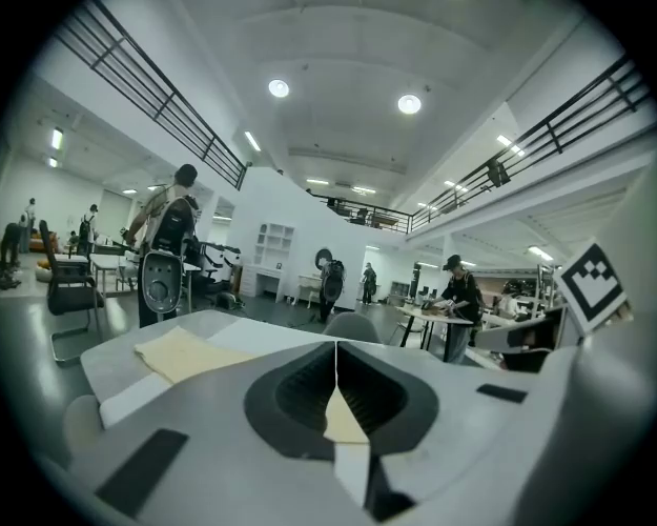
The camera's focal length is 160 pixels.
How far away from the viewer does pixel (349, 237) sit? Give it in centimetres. The photo places pixel (349, 237) at a depth of 424 centimetres.
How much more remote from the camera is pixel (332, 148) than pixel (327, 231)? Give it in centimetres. Measured from the camera, pixel (332, 148) sits behind pixel (327, 231) by 177 centimetres.
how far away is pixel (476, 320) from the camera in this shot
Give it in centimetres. The range from the camera to pixel (476, 320) is 138 centimetres.
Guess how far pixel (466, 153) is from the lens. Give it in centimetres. Along the camera's viewing axis, pixel (466, 153) is 326 centimetres out.
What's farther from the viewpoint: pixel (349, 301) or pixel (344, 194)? Of pixel (349, 301) and pixel (344, 194), the more distant from the viewpoint is pixel (344, 194).
